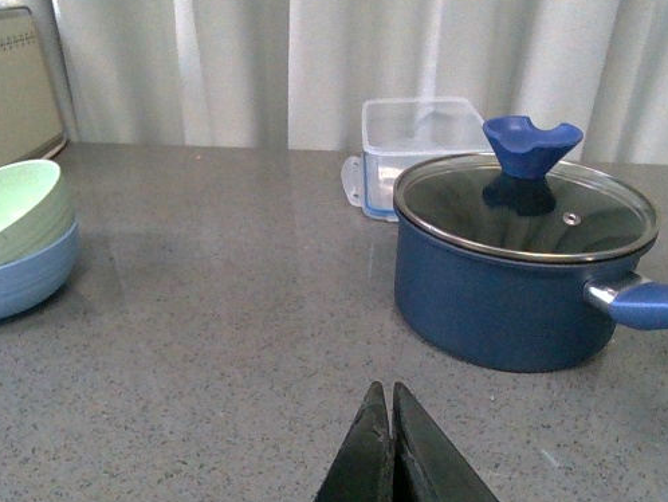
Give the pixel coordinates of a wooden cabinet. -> I can't find the wooden cabinet in this picture.
